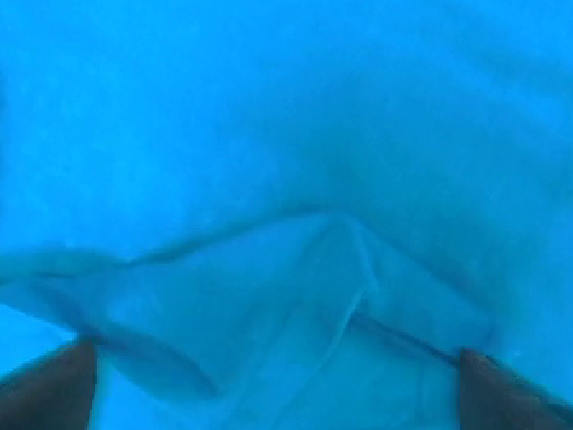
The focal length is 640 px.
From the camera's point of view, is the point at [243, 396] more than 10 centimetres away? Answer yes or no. yes
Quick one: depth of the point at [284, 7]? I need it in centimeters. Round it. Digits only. 21
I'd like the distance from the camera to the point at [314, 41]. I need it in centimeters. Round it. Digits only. 21
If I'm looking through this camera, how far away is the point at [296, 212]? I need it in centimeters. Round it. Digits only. 22
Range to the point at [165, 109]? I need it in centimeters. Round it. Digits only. 21
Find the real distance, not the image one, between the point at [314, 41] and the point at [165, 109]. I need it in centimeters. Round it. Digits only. 5
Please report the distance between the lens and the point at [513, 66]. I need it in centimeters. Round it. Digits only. 21
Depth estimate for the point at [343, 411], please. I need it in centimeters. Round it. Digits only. 23
